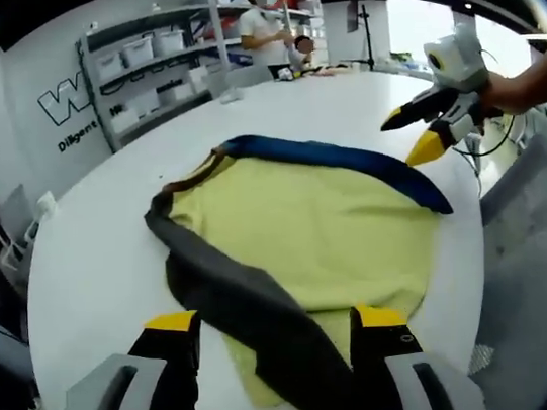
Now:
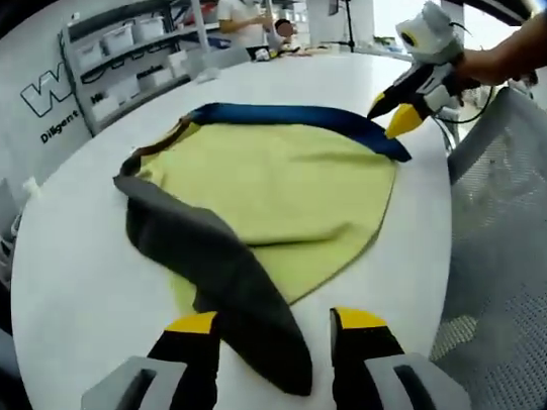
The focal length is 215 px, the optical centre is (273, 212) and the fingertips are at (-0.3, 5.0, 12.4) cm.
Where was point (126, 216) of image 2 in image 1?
[166, 267]
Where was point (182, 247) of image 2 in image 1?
[239, 315]
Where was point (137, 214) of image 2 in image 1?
[184, 275]
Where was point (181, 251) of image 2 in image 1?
[238, 318]
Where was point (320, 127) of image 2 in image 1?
[360, 172]
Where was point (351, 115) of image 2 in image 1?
[392, 160]
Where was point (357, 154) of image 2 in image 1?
[402, 206]
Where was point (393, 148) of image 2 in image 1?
[436, 201]
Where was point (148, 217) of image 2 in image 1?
[199, 282]
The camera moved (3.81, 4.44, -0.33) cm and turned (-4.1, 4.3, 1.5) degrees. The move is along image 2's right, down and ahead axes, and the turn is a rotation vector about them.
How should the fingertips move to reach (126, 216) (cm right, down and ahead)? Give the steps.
In image 1: (166, 267)
Lens distortion: too large to triangulate
Estimated depth: about 21.1 cm
Right of the camera: about -17.4 cm
Down from the camera: about 0.4 cm
Offset = (right, down, depth) - fingertips = (-17.4, 0.4, 21.1) - (-0.3, 5.0, 12.4) = (-17.1, -4.6, 8.7) cm
Between the fingers? no
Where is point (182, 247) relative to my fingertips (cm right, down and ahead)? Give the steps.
In image 1: (239, 315)
Lens distortion: too large to triangulate
Estimated depth: about 17.1 cm
Right of the camera: about -7.8 cm
Down from the camera: about 3.0 cm
Offset = (right, down, depth) - fingertips = (-7.8, 3.0, 17.1) - (-0.3, 5.0, 12.4) = (-7.5, -2.0, 4.7) cm
Between the fingers? no
